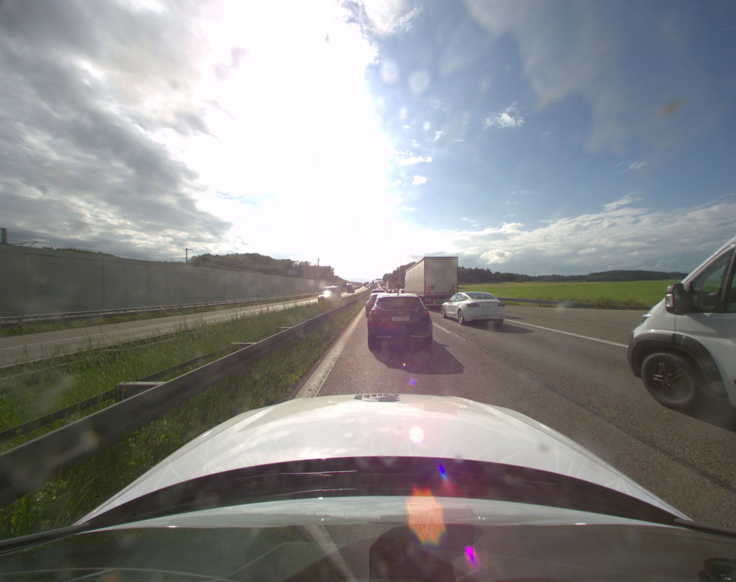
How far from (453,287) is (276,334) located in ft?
57.2

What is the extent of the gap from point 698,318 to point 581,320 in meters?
11.4

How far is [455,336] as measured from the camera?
900 centimetres

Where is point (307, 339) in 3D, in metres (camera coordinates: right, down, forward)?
(-1.65, 1.24, 6.93)

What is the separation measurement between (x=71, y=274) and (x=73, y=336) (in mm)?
14833

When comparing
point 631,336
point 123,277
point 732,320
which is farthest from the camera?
point 123,277

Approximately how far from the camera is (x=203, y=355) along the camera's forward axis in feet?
13.0

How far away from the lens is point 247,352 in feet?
13.5

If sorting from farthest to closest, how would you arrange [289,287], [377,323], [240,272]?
1. [289,287]
2. [240,272]
3. [377,323]

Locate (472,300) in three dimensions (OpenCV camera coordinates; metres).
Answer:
(4.23, 0.46, 11.75)

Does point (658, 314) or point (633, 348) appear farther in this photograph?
point (633, 348)

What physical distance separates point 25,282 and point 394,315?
28.0 metres

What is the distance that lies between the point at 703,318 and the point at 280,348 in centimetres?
624

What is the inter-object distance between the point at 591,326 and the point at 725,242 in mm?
9501

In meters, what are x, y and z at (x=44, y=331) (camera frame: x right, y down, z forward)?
(-18.17, 2.29, 15.21)

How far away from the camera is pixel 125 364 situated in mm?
3587

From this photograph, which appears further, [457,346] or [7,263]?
[7,263]

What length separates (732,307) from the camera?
2.94 metres

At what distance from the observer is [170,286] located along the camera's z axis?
33.2 meters

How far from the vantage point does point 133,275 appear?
28.1 m

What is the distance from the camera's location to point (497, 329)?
34.1 ft

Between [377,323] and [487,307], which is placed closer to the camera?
[377,323]

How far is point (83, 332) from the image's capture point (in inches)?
576
